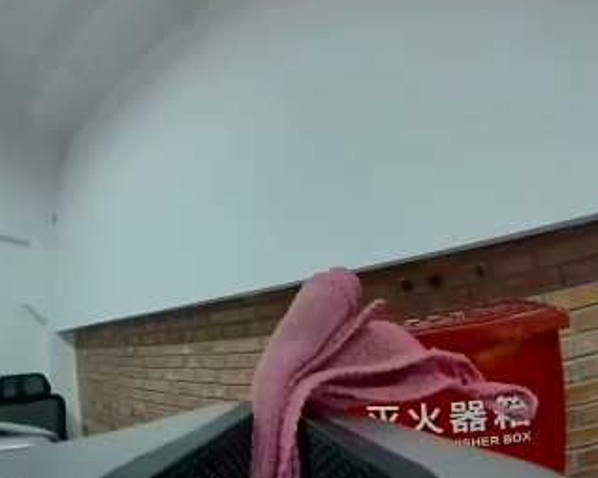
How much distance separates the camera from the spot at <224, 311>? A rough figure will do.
About 105 centimeters

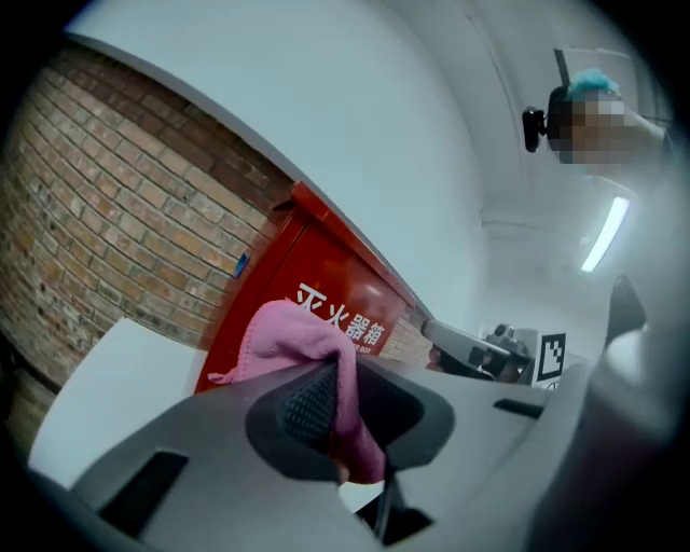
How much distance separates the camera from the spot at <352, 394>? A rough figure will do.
About 10 centimeters

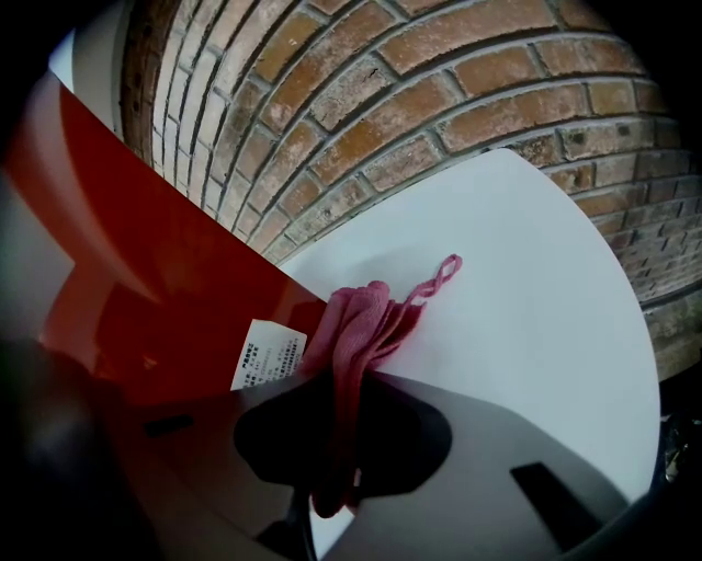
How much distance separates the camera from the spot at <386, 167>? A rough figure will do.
About 21 centimeters

